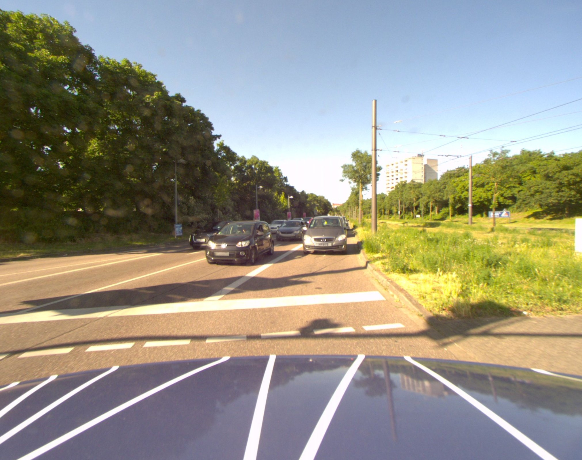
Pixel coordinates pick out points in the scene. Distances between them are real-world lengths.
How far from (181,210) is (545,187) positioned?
47.2 metres

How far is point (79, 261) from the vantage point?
34.6 ft

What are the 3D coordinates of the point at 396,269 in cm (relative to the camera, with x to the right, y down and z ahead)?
(231, 87, 602)

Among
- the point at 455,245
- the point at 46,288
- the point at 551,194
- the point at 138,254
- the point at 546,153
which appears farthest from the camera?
the point at 546,153

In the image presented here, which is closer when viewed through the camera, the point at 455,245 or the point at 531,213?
the point at 455,245

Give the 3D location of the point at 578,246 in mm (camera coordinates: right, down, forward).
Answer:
(8978, 513, 8917)

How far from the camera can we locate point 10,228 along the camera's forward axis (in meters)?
12.1

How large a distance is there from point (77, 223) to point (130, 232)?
11.5 ft

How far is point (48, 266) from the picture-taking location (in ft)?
30.9

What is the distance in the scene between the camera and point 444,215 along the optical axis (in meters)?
73.6

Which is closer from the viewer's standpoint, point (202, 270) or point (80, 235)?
point (202, 270)

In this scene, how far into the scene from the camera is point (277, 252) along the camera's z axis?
504 inches

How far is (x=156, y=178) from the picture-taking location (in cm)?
1772

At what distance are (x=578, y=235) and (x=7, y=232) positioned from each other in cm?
2325

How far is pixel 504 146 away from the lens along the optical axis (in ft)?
85.5

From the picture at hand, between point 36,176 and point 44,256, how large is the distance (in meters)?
3.86

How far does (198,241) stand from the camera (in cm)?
1286

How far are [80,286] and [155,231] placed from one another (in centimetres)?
1507

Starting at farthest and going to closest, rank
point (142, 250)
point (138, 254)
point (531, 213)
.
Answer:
point (531, 213) > point (142, 250) > point (138, 254)

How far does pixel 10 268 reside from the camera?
9.26m

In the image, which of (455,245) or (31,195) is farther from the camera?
(31,195)

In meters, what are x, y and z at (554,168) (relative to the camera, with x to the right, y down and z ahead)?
(34.66, -8.16, 37.11)

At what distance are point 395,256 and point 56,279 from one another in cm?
980
